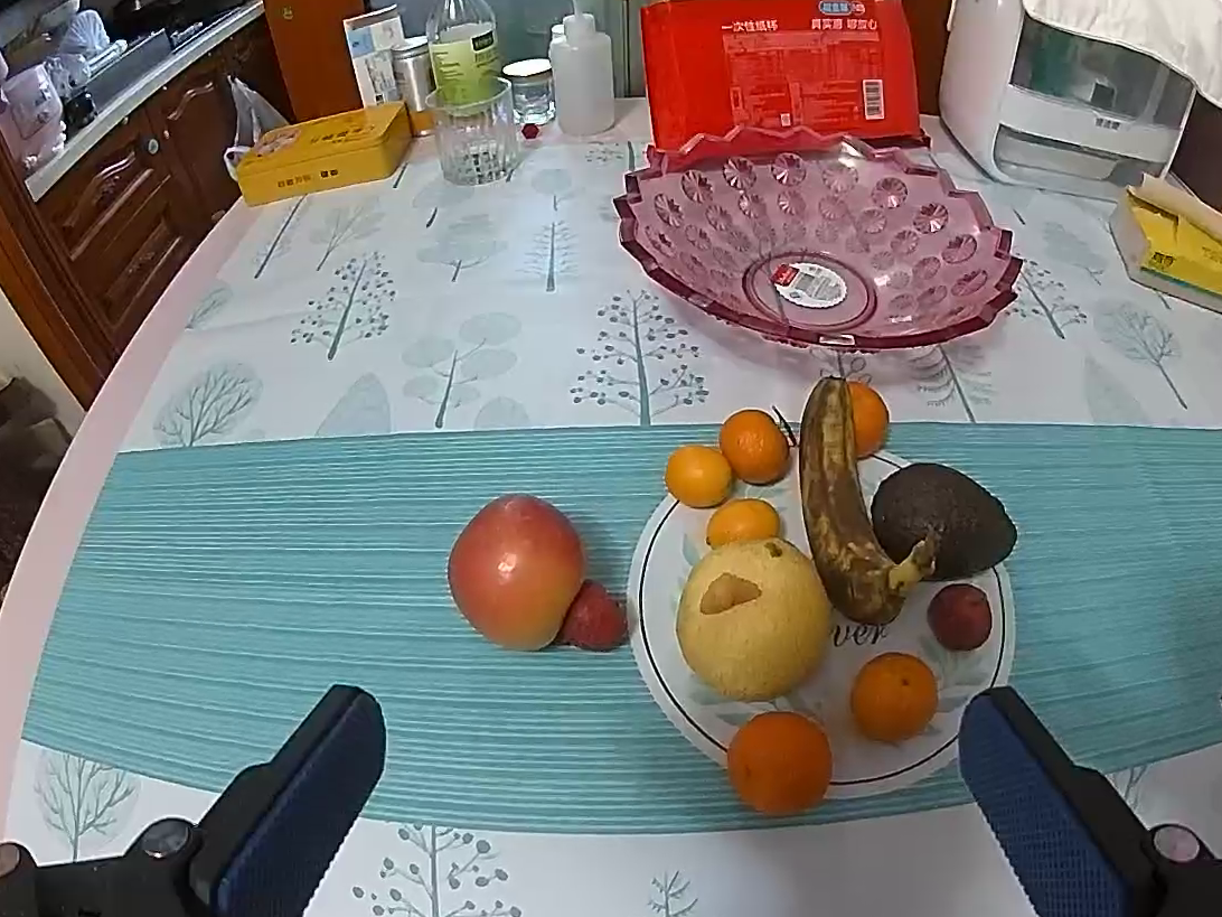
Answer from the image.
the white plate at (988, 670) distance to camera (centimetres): 31
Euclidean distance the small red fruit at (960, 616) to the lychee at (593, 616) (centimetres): 17
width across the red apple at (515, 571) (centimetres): 6
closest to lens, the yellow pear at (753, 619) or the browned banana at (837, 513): yellow pear
